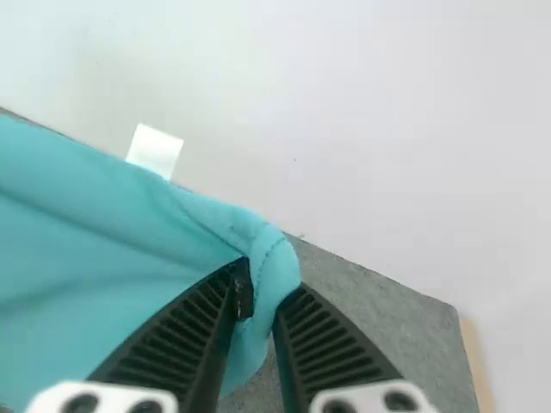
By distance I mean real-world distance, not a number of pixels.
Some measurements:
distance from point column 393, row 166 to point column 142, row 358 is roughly 507 millimetres
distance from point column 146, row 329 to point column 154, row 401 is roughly 24 millimetres
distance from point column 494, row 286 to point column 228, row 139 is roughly 517 millimetres
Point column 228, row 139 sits 552 millimetres from the camera.
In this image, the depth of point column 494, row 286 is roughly 677 millimetres.
